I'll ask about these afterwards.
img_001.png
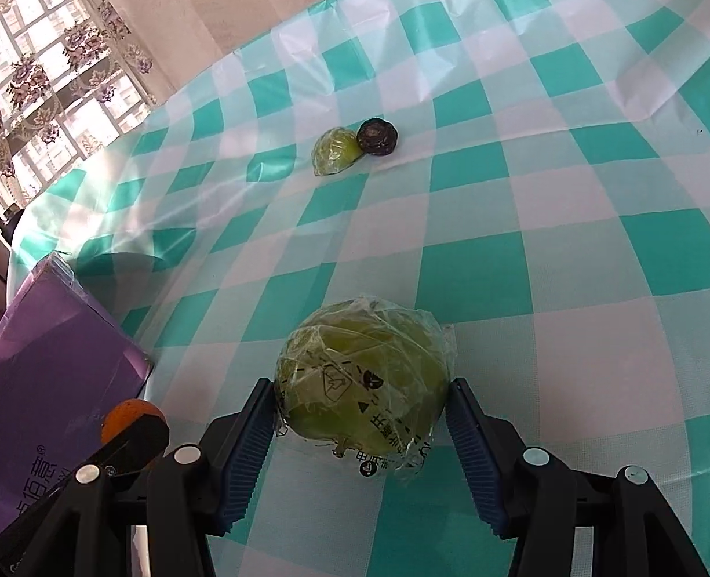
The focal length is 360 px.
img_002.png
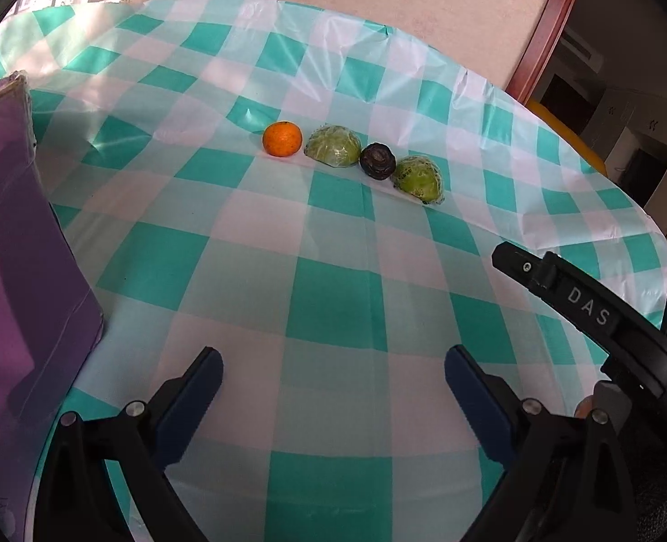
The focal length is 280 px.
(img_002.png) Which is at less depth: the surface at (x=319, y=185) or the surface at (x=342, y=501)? surface at (x=342, y=501)
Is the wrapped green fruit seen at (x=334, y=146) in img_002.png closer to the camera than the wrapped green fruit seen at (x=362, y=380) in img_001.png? No.
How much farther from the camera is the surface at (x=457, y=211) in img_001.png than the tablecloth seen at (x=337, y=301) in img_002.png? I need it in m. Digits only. 0.049
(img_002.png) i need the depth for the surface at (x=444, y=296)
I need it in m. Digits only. 0.192
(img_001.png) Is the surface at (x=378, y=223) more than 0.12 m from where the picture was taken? Yes.
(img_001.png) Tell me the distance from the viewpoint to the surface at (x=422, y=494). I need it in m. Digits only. 0.111
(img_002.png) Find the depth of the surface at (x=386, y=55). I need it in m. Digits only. 0.287
